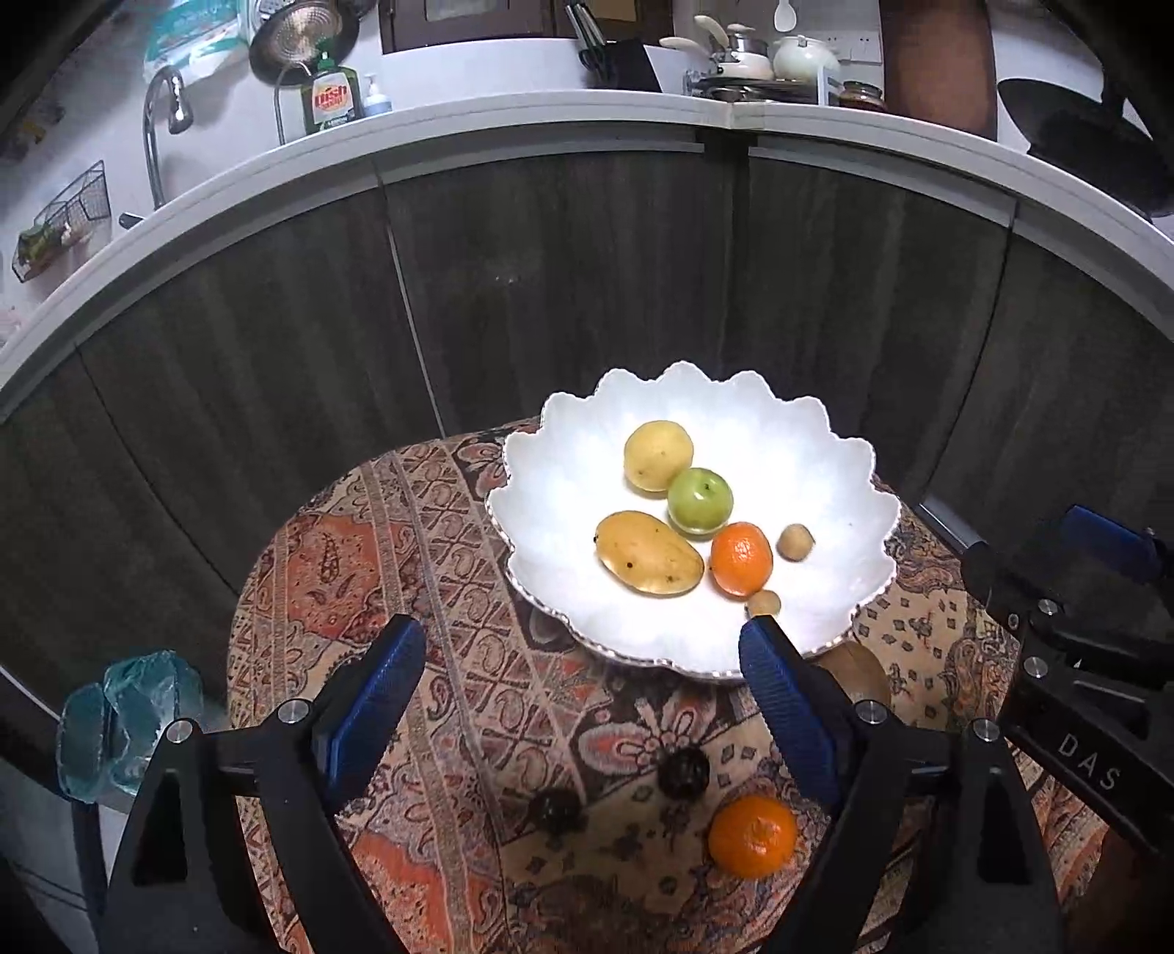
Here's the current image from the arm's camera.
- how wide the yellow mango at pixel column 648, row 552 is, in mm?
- Around 48 mm
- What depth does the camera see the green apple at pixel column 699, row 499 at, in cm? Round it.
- Around 30 cm
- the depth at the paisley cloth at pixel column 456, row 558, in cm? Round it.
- Around 34 cm
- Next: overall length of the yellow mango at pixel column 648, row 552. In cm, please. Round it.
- Around 8 cm
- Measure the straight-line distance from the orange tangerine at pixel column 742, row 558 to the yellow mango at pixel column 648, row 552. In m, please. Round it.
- Around 0.06 m
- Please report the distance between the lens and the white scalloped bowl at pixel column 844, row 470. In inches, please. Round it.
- Around 12 in
